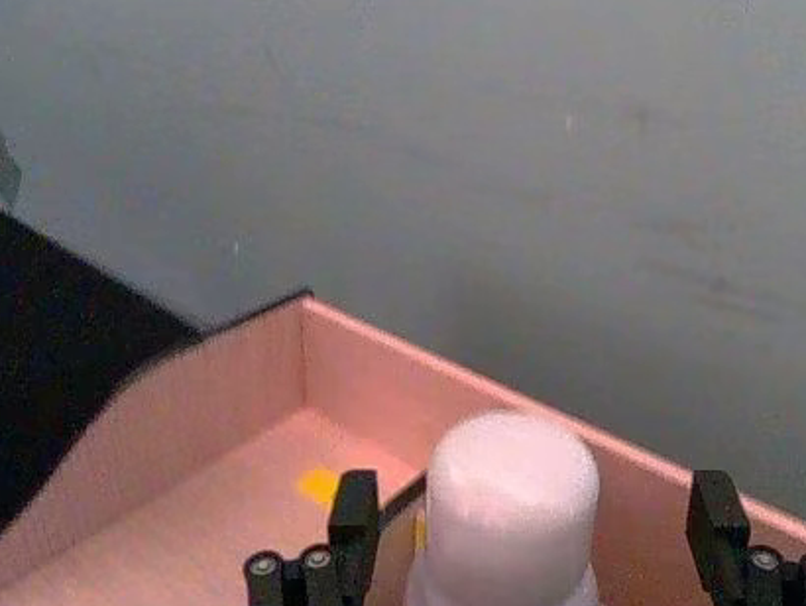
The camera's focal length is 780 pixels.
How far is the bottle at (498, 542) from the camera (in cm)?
16.1
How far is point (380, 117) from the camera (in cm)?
38.3
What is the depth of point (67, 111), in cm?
58.2
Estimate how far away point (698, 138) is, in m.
0.288
